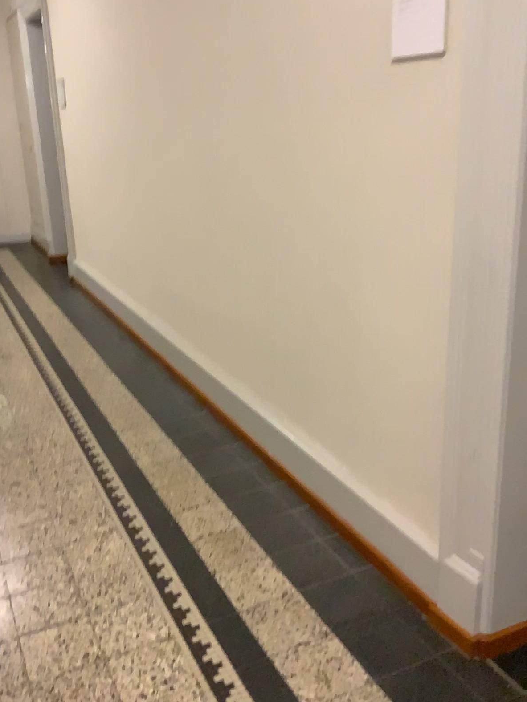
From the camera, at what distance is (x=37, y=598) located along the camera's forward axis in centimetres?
219

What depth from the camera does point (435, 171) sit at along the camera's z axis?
1.82m

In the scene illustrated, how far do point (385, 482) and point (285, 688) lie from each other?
2.30ft

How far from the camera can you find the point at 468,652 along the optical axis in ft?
6.31

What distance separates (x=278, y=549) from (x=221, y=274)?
133 cm

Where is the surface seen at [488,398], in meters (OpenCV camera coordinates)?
(0.55, 0.12, 1.77)

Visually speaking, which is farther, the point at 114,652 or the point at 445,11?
the point at 114,652

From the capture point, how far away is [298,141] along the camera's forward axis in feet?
7.94

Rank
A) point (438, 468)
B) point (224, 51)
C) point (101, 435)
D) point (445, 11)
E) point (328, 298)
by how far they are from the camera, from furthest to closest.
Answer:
point (101, 435)
point (224, 51)
point (328, 298)
point (438, 468)
point (445, 11)

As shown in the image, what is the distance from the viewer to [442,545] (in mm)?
1974

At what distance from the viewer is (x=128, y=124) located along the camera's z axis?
4.30 m

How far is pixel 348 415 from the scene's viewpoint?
7.87 feet

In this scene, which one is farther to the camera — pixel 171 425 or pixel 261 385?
pixel 171 425

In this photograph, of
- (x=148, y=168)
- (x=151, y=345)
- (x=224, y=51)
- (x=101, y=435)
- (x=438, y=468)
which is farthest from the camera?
(x=151, y=345)

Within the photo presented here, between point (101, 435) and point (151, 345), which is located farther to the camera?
point (151, 345)

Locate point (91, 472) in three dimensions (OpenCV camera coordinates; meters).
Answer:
(-0.72, 0.51, 2.97)

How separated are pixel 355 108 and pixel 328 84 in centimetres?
17

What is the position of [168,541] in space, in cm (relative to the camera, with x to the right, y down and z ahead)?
(-33, 66, 246)

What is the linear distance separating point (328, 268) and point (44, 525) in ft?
4.56

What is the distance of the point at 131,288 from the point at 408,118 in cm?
320

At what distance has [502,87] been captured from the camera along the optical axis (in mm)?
1523

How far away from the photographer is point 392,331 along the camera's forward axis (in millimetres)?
2091

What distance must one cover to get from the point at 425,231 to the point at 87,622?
1.47m
